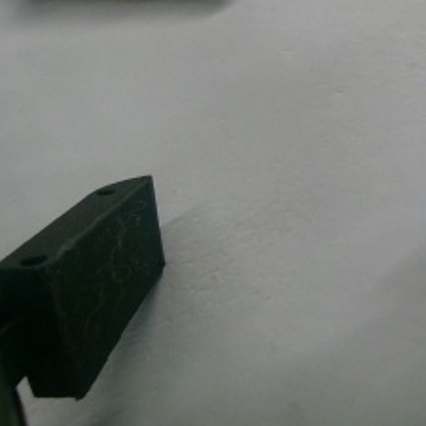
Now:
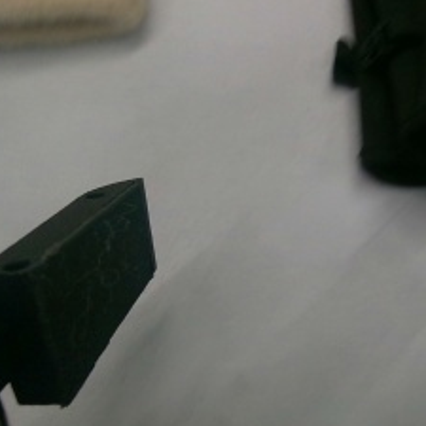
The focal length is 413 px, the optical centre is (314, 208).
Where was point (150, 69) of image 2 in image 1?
[229, 33]
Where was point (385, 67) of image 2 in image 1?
moved
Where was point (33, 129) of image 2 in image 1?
[95, 86]
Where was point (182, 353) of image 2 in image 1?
[228, 368]
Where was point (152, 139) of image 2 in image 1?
[222, 110]
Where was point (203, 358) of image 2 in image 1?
[252, 379]
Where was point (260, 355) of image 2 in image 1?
[321, 386]
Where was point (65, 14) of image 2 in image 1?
out of view
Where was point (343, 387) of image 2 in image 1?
out of view
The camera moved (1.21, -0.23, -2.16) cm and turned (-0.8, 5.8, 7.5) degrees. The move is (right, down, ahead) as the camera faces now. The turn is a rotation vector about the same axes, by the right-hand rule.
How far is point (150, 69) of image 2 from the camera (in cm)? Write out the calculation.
Match in image 1: (229, 33)
Lens distortion: small
With the camera's turn undone = (229, 33) rotated by (0.8, -5.8, -7.5) degrees = (160, 37)
Shift in y = 37 − 69 = -32 px
Pixels from centre = 37 − 208 = -171 px
Depth = (focal length × move down − pixels from centre × move ahead) / shift = (413 × (-0.23) − (-171) × (-2.16)) / (-32) = (-94.99 − 369.36) / (-32) = -464.35 / (-32) = 14.5 cm
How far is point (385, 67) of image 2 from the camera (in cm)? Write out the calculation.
Match in image 1: it moved, so can't triangulate
Depth by eye ≈ 13.2 cm
